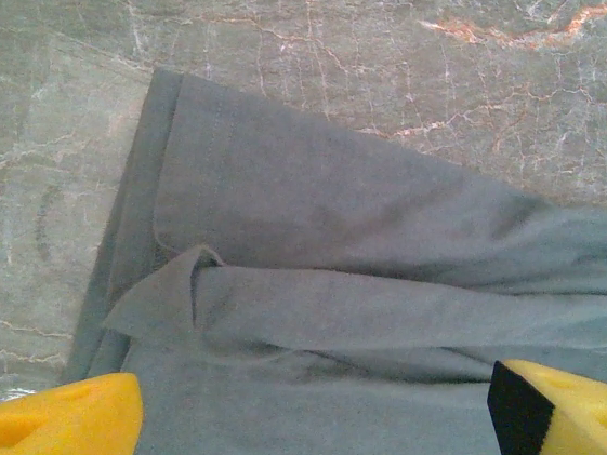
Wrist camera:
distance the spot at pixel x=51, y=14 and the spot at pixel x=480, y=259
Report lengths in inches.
8.8 in
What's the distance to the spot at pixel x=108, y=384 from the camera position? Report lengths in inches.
3.3 in
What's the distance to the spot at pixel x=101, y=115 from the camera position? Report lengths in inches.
6.7 in
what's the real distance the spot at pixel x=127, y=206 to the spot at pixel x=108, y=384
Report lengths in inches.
4.1 in
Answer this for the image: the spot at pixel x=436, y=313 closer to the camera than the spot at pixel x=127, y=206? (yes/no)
no
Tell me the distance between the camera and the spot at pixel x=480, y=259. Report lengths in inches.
8.8 in
